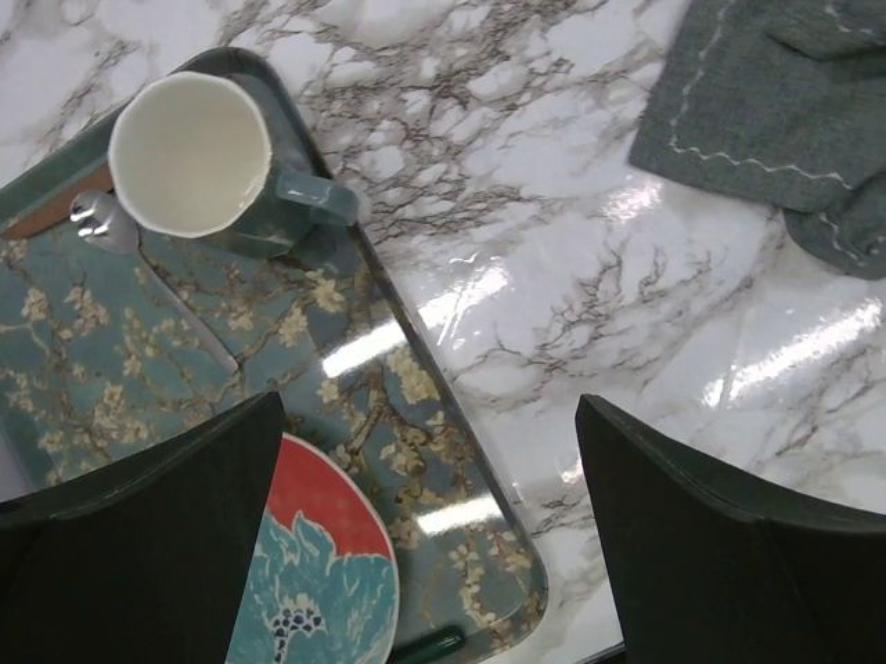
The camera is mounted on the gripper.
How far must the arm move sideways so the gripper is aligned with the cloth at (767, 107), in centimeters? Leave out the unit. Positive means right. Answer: 20
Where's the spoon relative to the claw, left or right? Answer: left
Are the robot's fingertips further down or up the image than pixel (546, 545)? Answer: up
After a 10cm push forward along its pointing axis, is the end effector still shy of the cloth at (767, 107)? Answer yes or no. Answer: yes
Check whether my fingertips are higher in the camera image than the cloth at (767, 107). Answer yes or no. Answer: no
